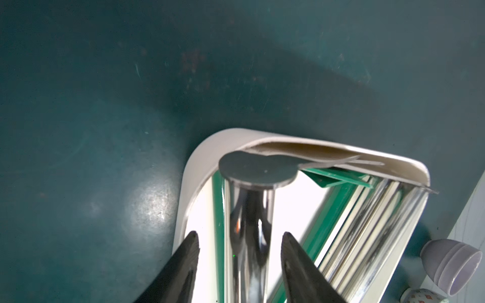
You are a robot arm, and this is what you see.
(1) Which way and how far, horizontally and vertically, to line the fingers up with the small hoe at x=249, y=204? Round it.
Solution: 0 centimetres to the right and 3 centimetres up, roughly.
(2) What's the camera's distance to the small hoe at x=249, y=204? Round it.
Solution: 8 centimetres, roughly.
